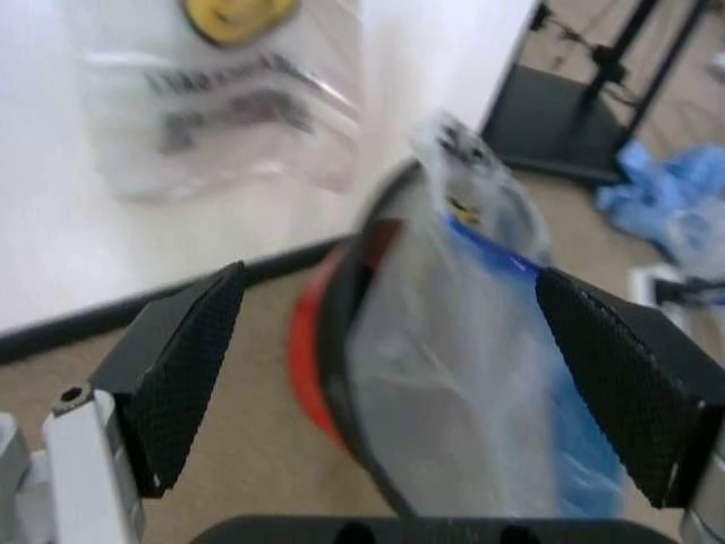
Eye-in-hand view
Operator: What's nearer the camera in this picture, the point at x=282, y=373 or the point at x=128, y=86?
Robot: The point at x=128, y=86.
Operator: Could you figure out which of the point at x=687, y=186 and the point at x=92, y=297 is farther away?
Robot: The point at x=687, y=186.
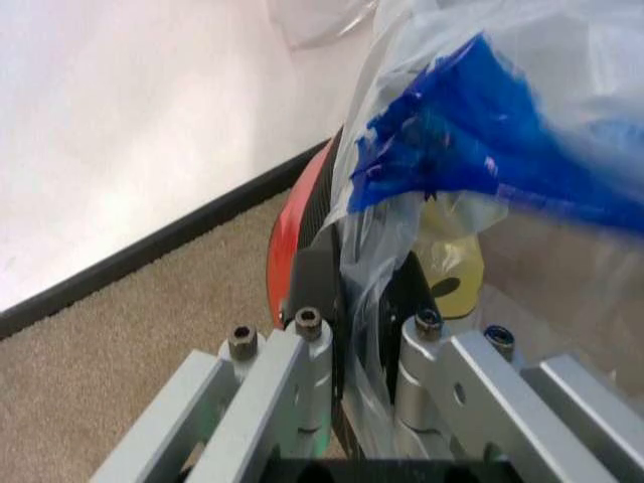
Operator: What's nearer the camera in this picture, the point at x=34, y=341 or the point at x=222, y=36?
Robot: The point at x=222, y=36.
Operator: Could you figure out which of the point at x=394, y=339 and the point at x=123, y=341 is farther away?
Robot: The point at x=123, y=341.
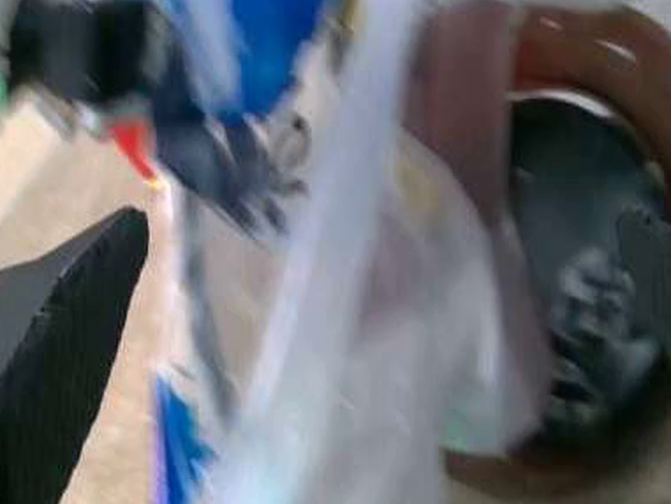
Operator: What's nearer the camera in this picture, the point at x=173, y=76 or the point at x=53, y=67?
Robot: The point at x=53, y=67.
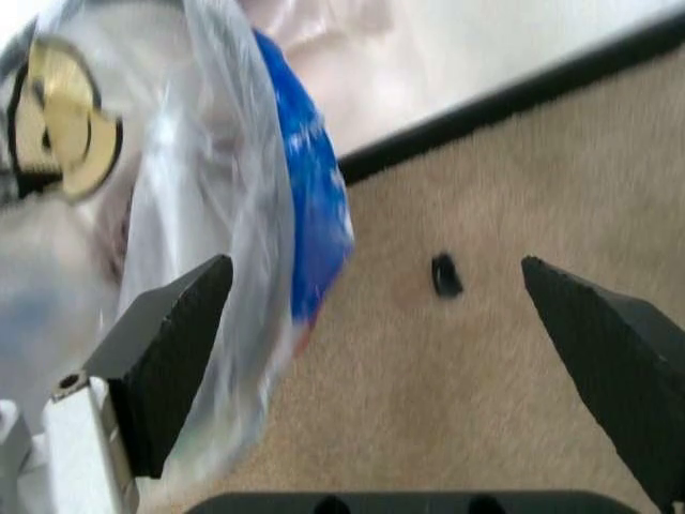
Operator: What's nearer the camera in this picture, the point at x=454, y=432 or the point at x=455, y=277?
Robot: The point at x=454, y=432.
